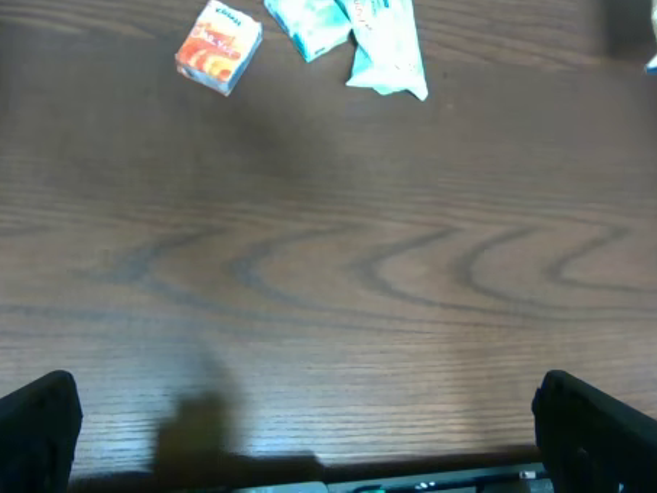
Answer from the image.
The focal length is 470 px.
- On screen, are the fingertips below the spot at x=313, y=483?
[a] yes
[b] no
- b
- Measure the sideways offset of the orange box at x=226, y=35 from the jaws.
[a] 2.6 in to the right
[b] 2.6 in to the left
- b
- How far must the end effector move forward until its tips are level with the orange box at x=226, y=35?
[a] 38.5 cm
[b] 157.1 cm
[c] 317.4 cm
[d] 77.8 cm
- a
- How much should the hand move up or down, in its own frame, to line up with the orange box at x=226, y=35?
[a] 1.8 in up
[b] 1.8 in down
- a
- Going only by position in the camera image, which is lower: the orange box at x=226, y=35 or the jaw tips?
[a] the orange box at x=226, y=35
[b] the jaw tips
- b
